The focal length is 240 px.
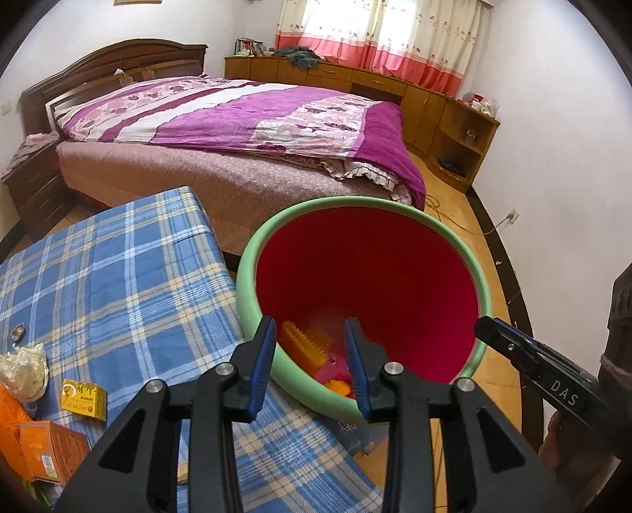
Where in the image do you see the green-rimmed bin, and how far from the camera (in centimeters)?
(446,233), 25.4 centimeters

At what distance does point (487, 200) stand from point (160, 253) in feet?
6.807

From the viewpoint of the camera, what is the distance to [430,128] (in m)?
2.074

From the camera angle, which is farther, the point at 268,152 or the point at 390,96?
the point at 390,96

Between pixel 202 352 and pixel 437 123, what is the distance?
2.733 metres

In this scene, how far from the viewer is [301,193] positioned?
1.856 feet

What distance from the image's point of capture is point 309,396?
13.5cm

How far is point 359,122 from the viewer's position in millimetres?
864

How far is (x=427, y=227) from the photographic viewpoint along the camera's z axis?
0.270 meters

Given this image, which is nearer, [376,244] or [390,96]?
[376,244]

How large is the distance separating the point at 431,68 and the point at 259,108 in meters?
2.540

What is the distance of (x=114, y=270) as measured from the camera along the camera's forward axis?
19.2cm

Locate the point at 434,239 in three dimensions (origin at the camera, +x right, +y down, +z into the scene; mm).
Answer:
(147, -26, 268)

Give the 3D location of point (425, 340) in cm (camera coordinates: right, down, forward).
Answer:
(14.3, 10.2, 27.6)

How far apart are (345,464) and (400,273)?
0.836ft

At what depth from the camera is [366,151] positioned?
0.544 m

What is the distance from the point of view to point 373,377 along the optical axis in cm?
7.5

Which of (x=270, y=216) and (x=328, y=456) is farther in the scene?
(x=270, y=216)
